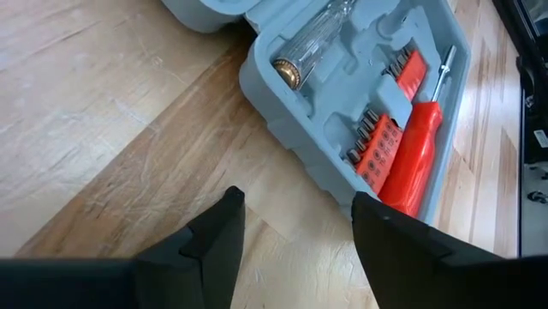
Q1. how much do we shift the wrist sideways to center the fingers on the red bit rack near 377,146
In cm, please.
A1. Around 3.8 cm right.

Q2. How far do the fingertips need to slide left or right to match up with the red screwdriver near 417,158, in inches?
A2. Approximately 2.5 in right.

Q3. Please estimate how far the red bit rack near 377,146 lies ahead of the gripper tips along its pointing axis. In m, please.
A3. 0.029 m in the pointing direction.

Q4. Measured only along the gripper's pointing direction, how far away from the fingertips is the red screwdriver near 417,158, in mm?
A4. 38 mm more.

